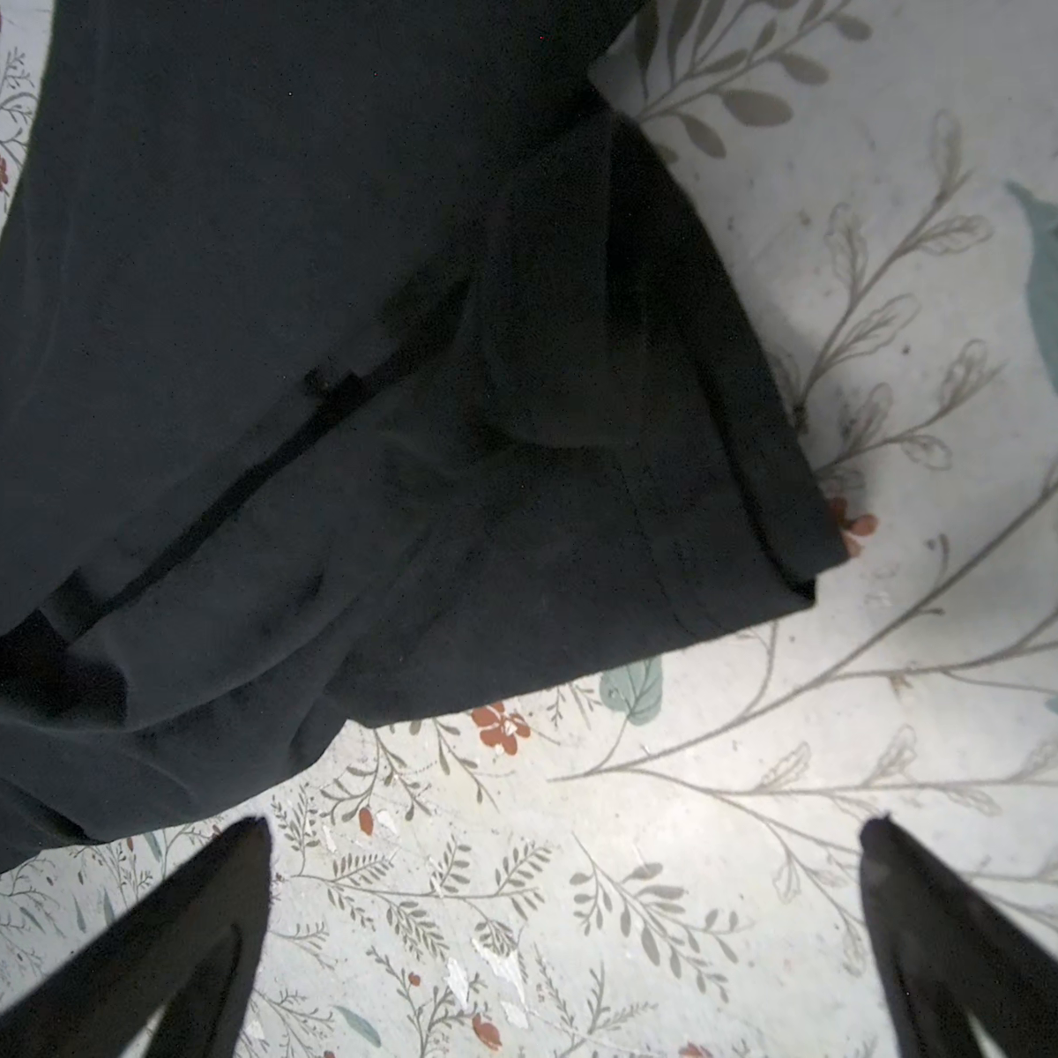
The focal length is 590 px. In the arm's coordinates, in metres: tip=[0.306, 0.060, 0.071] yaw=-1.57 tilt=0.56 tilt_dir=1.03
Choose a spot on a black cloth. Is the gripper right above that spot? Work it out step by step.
Black cloth: pixel (329, 438)
Where the gripper would land: (675, 690)
Gap right in the picture ≈ -0.081 m
Gap up in the picture ≈ 0.057 m
Picture right, in the arm's axes = (cos(yaw), sin(yaw)) = (cos(-1.57), sin(-1.57)) = (0.001, -1.000)
Picture up, in the arm's axes = (-sin(yaw), cos(yaw)) = (1.000, 0.001)
Move = gap right × picture right + gap up × picture up = -0.081 × (0.001, -1.000) + 0.057 × (1.000, 0.001) = (0.057, 0.081) m
Target = tip + move = (0.306, 0.060) + (0.057, 0.081) = (0.363, 0.141) m
Length of the move = √(0.057² + 0.081²) = 0.099 m
Lined up (within 0.02 m)? 0.099 ≥ 0.02, so no
